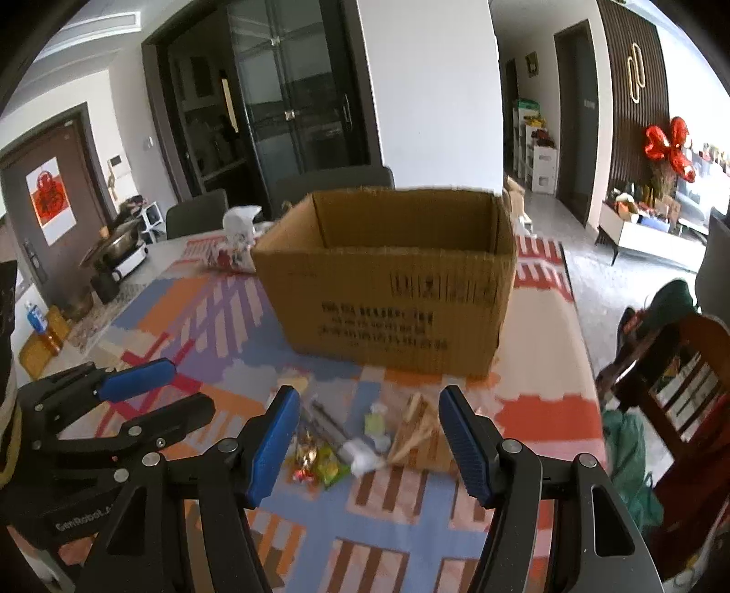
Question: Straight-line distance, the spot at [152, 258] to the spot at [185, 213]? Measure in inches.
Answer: 9.2 inches

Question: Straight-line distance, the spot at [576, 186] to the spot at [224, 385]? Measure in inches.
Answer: 133.5 inches

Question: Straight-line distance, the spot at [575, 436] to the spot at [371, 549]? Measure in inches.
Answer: 8.3 inches

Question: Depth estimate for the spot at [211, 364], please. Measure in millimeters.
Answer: 343 millimeters

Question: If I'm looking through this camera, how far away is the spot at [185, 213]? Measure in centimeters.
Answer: 89.3 centimeters

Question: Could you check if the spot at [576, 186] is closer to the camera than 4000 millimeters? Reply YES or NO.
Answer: YES

